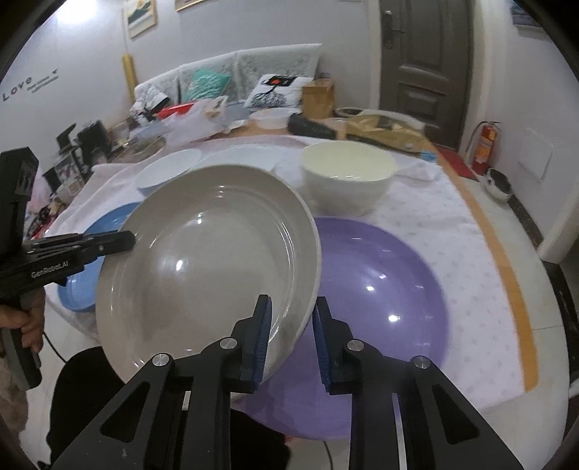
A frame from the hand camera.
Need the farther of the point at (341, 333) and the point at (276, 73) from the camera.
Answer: The point at (276, 73).
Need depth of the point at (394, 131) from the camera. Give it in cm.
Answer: 34.2 cm.
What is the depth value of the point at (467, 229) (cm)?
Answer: 23.5 cm.
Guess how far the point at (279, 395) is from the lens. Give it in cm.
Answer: 13.5 cm.
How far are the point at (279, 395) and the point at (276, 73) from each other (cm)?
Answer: 178.3 cm.
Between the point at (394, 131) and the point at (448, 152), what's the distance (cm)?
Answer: 189.1 cm.
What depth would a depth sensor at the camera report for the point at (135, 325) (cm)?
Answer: 15.0 cm.
